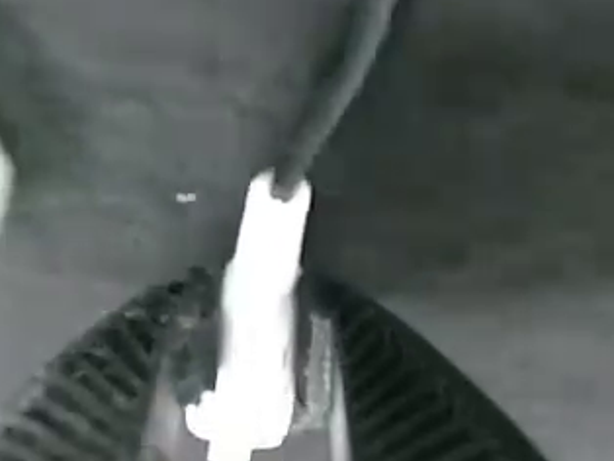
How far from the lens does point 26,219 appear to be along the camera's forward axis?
125mm

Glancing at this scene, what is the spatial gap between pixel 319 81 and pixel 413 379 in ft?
0.12

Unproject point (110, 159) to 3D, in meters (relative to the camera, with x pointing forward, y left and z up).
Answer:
(0.111, 0.025, 0.009)

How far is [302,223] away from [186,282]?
0.069 feet

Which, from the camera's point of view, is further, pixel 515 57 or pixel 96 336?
pixel 96 336

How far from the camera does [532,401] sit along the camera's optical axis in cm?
15.9

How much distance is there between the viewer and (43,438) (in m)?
0.10

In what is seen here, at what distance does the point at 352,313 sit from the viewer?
0.12 meters

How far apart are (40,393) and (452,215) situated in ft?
0.18

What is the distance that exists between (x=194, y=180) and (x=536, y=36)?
48mm

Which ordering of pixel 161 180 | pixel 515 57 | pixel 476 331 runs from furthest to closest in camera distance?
pixel 476 331
pixel 161 180
pixel 515 57

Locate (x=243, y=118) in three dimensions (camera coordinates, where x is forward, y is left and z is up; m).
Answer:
(0.103, 0.007, 0.013)

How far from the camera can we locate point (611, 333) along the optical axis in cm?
13.4

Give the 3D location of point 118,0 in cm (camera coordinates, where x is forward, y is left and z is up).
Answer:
(8.8, 1.9, 2.3)

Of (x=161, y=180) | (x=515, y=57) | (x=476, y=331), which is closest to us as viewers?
(x=515, y=57)

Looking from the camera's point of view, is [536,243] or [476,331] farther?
[476,331]

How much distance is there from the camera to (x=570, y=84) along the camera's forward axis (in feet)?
0.30

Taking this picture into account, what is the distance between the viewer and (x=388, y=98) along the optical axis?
0.322 ft

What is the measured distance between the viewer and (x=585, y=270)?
0.12 meters

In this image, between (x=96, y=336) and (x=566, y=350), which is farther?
(x=566, y=350)

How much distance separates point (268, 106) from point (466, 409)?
0.04 m

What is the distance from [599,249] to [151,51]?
6.3cm

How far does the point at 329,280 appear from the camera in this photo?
0.419ft
